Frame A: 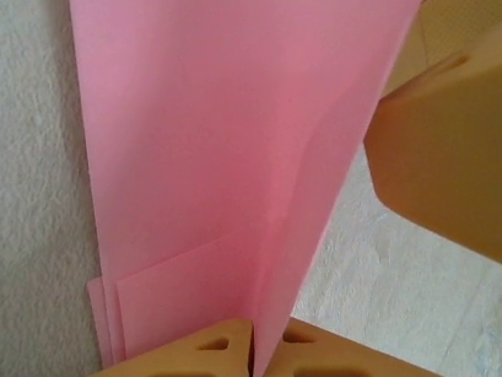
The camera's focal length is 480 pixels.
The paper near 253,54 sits 9.7 cm from the camera.
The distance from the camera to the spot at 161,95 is 8.4 cm.
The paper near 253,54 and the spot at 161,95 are 2.3 cm apart.
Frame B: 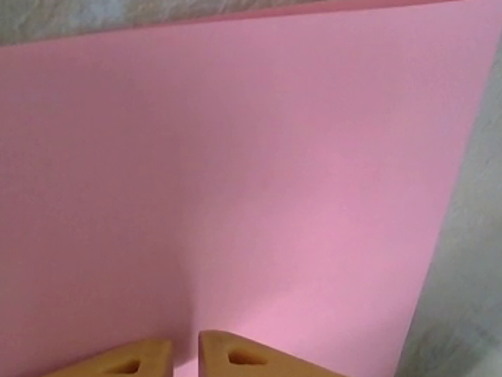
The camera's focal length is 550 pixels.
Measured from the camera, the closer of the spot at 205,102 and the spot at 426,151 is the spot at 205,102.
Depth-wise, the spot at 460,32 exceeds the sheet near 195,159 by 2.9 cm.
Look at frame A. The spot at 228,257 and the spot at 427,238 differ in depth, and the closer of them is the spot at 228,257.
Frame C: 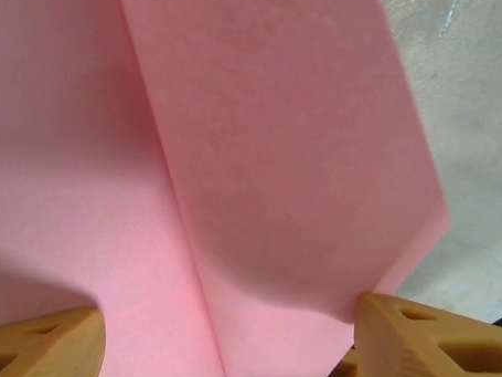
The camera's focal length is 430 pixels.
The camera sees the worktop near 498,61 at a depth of 14.9 cm.
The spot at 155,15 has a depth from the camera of 6.5 cm.
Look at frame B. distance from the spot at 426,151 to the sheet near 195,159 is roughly 5.8 cm
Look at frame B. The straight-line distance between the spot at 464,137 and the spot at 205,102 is 7.2 cm.
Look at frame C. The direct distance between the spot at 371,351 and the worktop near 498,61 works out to 11.4 cm.
